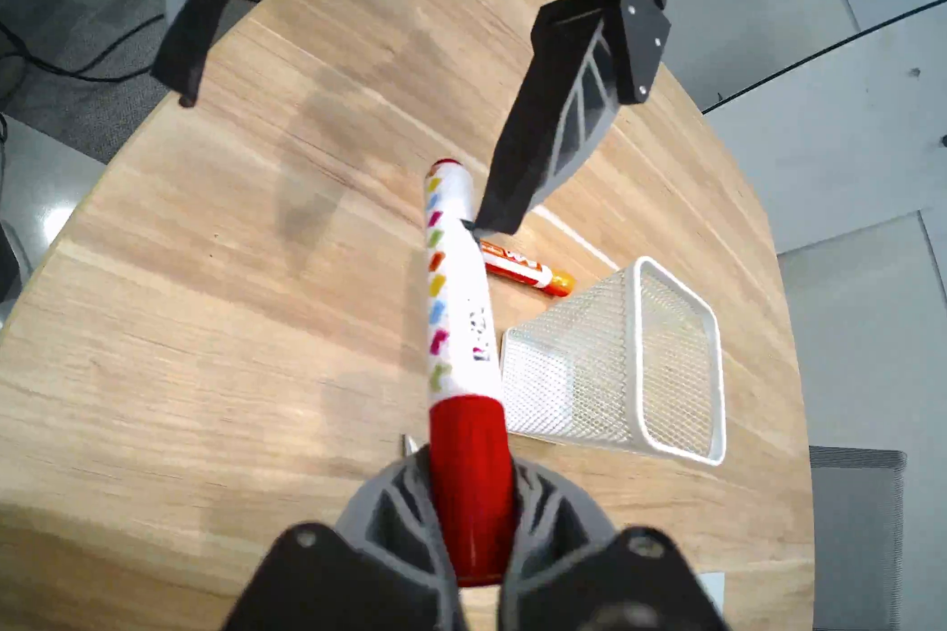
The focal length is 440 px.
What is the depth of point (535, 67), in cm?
13.5
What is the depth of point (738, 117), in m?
1.821
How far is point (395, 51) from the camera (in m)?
0.293
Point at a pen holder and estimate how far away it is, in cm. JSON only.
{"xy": [617, 368], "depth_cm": 20.1}
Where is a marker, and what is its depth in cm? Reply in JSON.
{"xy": [501, 263], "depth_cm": 29.0}
